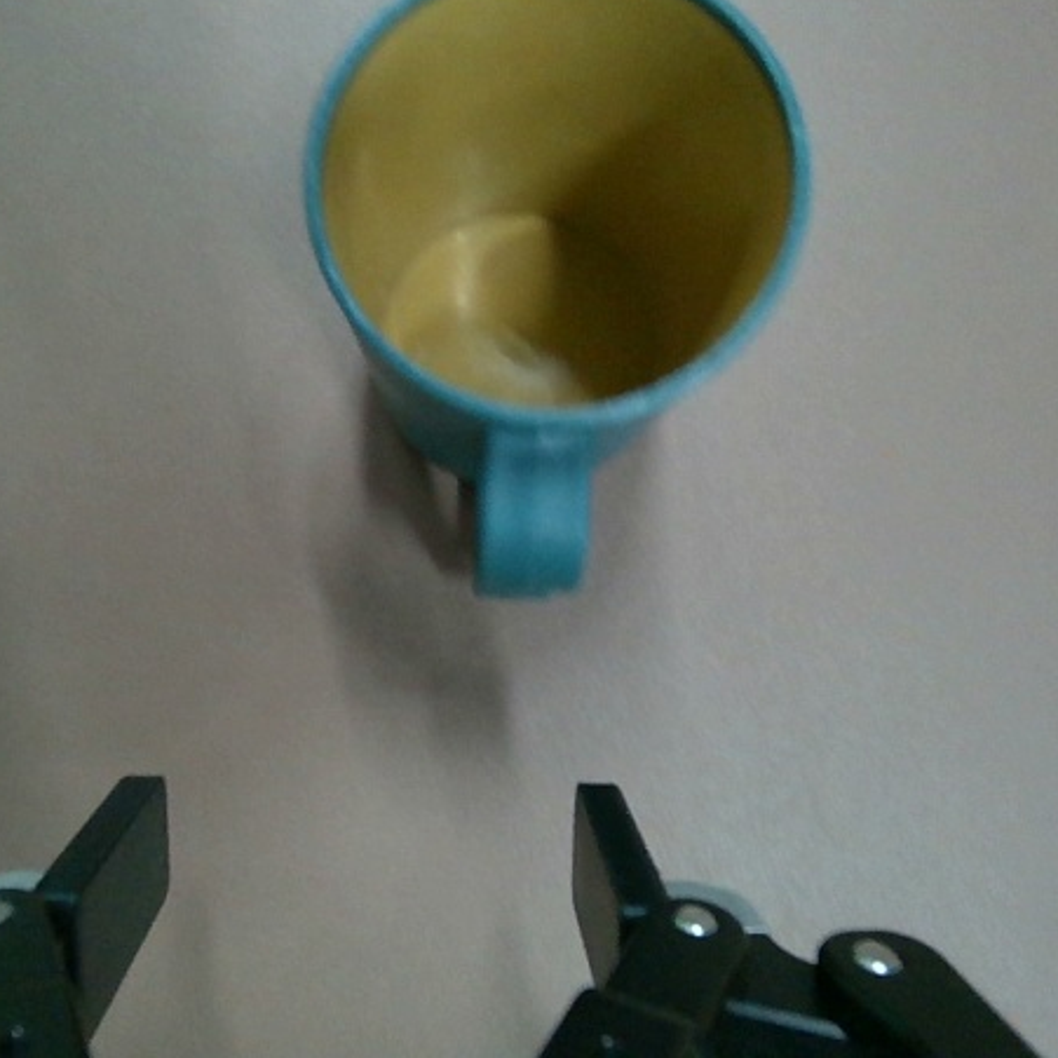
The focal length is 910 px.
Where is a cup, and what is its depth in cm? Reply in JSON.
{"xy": [557, 172], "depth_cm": 21.7}
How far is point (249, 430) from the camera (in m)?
0.239
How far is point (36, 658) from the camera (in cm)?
23.2
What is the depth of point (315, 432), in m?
0.238
